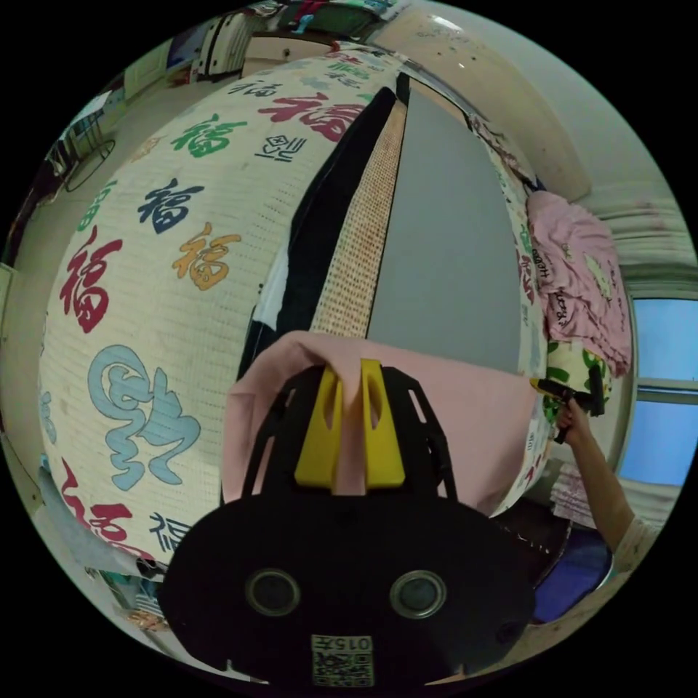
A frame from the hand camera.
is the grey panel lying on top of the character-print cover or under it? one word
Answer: on
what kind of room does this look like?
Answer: a bedroom
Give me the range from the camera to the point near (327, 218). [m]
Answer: 0.248 metres
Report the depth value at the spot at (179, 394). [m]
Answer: 0.193 metres
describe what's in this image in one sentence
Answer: A fisheye view of a black gripper with yellow fingers holding a pink cloth over a bed with a colorful Chinese-character cover, with grey, woven and black pieces laid on it and a person's hand holding another tool at the right.
